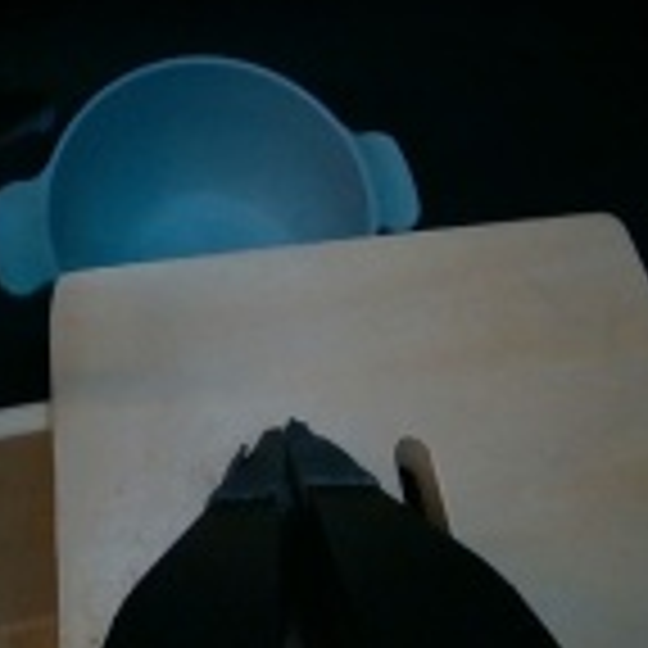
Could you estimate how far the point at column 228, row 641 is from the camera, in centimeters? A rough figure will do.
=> ~8 centimeters.
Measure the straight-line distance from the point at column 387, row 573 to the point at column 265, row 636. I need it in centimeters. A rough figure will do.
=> ~2 centimeters.
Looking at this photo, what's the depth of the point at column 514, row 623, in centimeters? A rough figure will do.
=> ~8 centimeters.
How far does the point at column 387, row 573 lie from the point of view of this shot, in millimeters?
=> ~93 millimeters.
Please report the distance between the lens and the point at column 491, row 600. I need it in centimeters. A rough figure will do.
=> ~9 centimeters.
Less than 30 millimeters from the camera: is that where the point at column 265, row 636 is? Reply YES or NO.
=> NO.
